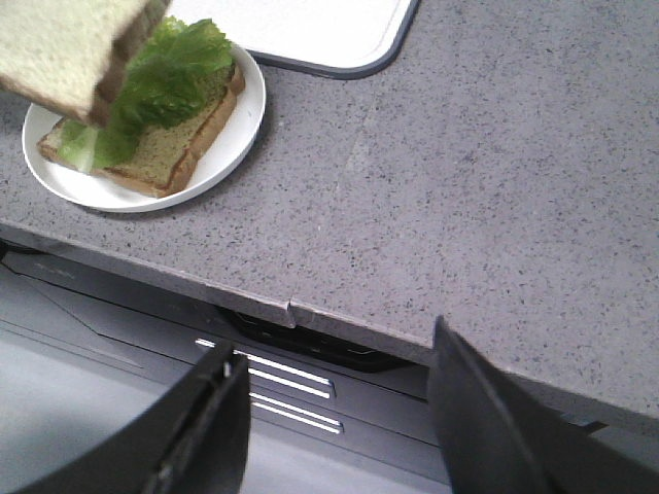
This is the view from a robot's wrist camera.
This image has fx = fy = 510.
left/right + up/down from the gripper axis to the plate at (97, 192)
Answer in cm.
left 16.9 cm; down 2.9 cm

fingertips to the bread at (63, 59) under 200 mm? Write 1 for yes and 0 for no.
0

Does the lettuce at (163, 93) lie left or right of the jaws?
left

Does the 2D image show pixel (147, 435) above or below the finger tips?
below

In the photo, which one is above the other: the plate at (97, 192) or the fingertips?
the plate at (97, 192)

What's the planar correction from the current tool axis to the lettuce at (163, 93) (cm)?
left 12.2 cm; up 3.8 cm

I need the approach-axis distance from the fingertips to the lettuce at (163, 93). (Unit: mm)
about 280 mm

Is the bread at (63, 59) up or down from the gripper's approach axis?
up

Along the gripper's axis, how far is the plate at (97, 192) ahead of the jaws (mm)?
about 254 mm

